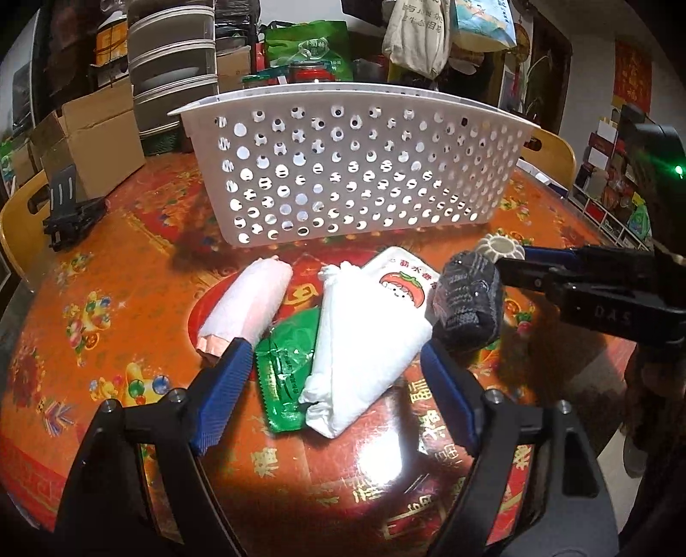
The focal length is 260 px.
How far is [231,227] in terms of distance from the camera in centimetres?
18.4

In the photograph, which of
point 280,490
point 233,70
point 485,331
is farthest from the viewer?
point 233,70

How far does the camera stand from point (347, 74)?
95.1 centimetres

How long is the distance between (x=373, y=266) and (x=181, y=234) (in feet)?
0.638

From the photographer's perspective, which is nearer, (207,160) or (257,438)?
(257,438)

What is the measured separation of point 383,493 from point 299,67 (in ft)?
2.546

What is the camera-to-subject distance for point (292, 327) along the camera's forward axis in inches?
5.44

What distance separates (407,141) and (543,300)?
0.574 feet

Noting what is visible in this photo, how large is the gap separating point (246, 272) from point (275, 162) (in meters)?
0.071

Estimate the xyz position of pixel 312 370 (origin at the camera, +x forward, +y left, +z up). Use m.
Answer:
(0.114, 0.011, -0.046)

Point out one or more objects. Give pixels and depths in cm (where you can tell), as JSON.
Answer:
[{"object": "white perforated basket", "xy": [344, 168], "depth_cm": 16.3}, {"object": "green packet", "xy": [287, 368], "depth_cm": 12.0}, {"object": "pink roll", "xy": [253, 305], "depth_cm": 13.8}, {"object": "tomato-print pouch", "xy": [403, 277], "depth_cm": 17.8}, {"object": "black clip", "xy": [68, 214]}]

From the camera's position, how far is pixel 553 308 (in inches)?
6.65

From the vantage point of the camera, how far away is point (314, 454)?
104mm

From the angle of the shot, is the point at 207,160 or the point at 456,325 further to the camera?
the point at 207,160

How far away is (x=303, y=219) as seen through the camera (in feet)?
0.627

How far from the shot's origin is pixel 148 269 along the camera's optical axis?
0.197m

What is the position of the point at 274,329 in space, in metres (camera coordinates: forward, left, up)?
(0.140, 0.034, -0.033)

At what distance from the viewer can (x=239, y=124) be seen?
0.129 metres
